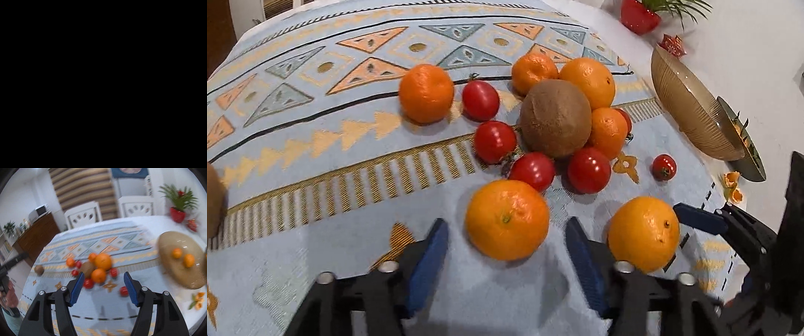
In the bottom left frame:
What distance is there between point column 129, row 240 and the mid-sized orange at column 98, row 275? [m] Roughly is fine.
Around 0.22 metres.
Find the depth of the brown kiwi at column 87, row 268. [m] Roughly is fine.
It's 0.24 metres away.
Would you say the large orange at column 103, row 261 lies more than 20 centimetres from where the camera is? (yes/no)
yes
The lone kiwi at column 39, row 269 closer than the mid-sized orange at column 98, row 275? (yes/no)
no
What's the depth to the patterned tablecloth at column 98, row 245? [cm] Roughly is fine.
Its depth is about 37 centimetres.
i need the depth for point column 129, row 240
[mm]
I'd say 346 millimetres.
